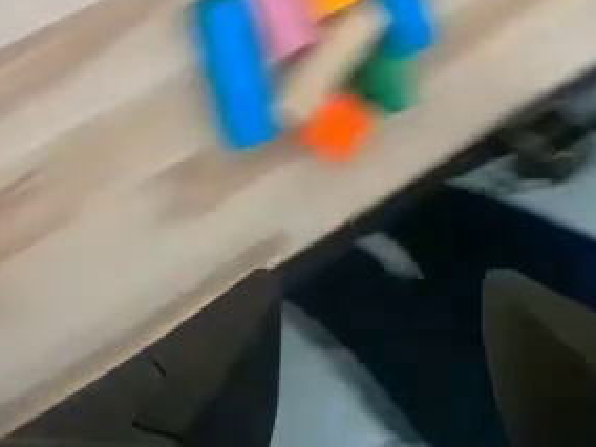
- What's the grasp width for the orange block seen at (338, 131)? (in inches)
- 1.4 inches
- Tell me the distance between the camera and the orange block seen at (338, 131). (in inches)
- 14.2 inches
